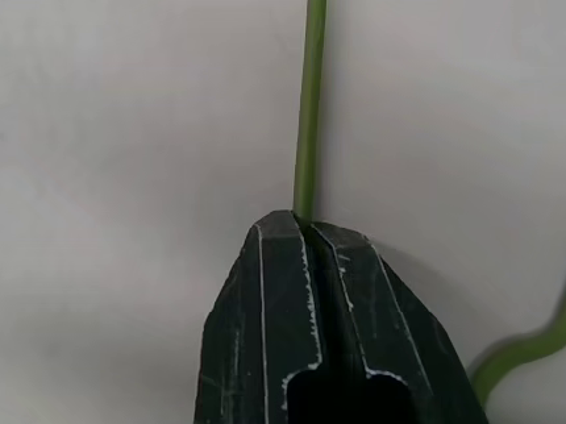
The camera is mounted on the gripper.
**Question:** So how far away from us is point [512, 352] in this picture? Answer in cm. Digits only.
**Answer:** 9.5

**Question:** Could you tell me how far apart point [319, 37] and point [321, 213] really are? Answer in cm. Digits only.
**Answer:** 3.6

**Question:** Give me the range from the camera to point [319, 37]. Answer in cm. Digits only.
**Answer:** 10.6

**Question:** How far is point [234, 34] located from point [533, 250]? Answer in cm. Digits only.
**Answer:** 7.2

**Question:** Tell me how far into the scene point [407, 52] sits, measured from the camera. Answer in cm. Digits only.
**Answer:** 10.5

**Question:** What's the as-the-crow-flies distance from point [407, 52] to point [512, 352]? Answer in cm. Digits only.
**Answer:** 6.0

